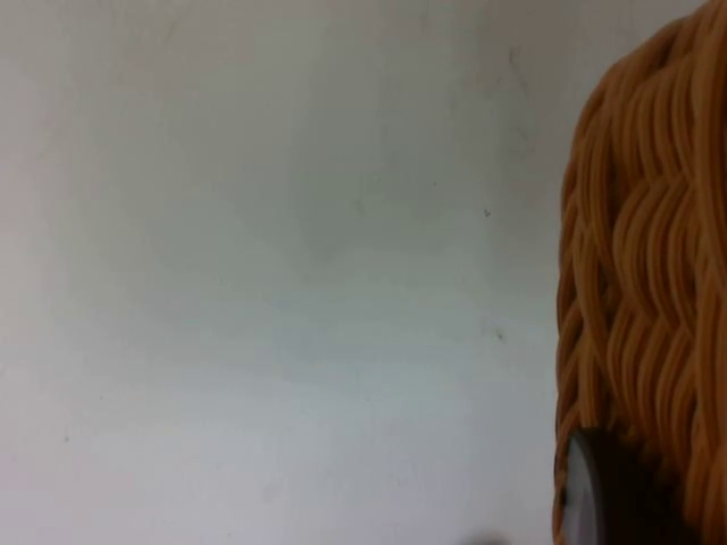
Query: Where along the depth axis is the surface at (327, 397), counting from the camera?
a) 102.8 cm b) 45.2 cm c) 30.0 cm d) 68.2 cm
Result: c
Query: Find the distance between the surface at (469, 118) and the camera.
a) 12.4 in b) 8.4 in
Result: a
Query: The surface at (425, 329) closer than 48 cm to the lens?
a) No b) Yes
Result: b
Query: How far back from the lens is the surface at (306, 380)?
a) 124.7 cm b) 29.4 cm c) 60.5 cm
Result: b
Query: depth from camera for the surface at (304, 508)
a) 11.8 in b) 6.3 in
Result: a
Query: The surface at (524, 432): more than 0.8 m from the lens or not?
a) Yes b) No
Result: b
